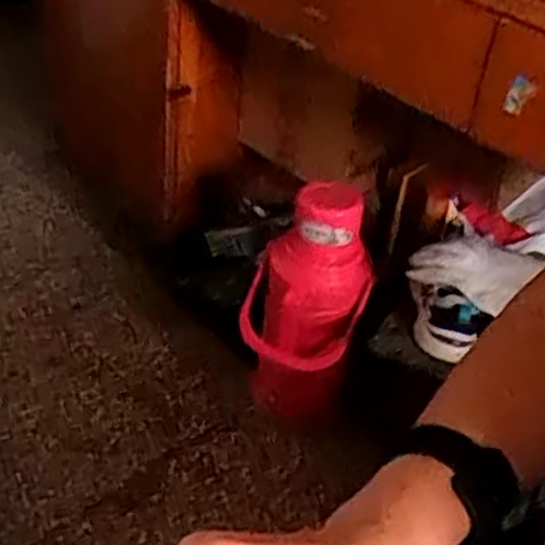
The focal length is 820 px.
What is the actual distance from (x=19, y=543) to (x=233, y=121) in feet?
2.656

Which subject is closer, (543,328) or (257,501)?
(543,328)

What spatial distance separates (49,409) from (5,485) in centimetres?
16.3

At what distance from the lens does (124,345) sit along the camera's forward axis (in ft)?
4.785

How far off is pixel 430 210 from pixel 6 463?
0.787 metres

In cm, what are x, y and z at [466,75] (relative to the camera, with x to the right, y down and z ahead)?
(27.6, -27.9, 119.7)

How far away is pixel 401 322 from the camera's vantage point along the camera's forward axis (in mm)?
1157

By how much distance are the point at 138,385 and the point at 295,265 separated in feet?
1.376

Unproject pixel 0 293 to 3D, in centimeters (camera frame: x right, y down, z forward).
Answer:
(-49.7, 3.9, 148.8)

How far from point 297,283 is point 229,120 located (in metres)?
0.462

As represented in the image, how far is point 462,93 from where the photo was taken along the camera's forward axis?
1210mm

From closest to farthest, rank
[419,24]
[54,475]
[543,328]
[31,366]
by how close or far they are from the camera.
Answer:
[543,328]
[419,24]
[54,475]
[31,366]

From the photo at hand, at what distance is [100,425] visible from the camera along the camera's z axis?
132.2 centimetres

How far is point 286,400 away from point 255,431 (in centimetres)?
7.2

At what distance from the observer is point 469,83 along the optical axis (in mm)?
1204

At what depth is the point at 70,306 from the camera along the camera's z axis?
1494mm

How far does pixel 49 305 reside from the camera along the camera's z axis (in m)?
1.494

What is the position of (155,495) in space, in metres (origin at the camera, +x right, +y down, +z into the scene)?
(-0.179, 0.339, 1.220)

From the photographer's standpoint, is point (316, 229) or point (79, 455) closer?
point (316, 229)

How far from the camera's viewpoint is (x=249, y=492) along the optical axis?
122.6 cm

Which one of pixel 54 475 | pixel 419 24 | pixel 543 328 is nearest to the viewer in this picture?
pixel 543 328

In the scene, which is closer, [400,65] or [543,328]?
[543,328]

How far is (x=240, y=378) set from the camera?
56.06 inches
